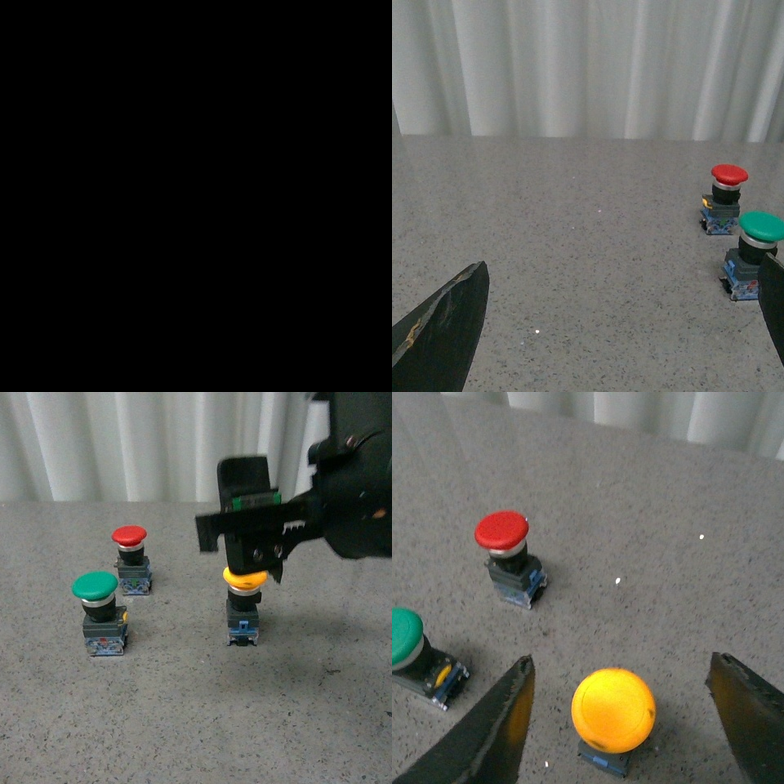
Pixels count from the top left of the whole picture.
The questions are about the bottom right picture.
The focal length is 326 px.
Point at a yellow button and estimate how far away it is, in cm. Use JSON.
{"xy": [613, 710], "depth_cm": 14.6}
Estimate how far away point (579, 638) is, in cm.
25.7
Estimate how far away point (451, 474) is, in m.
0.41
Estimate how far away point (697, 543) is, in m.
0.31
